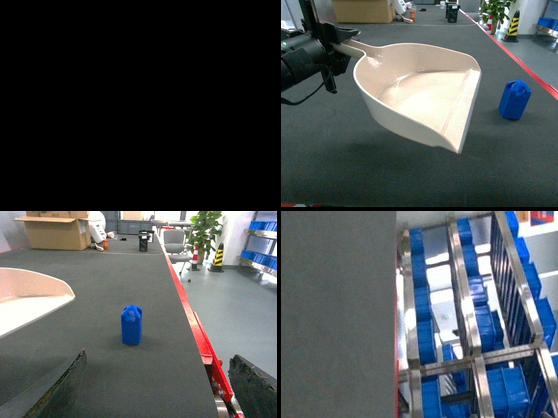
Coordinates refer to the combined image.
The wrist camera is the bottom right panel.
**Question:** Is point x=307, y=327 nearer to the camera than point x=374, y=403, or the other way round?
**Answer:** Point x=307, y=327.

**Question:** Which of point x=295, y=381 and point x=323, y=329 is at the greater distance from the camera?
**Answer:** Point x=323, y=329.

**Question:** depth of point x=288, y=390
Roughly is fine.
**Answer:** About 387 millimeters.

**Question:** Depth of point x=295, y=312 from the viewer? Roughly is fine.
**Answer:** About 438 millimeters.

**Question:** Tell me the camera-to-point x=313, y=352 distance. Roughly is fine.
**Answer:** About 462 millimeters.

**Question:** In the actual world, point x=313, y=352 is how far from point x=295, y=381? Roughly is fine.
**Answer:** About 62 millimeters.

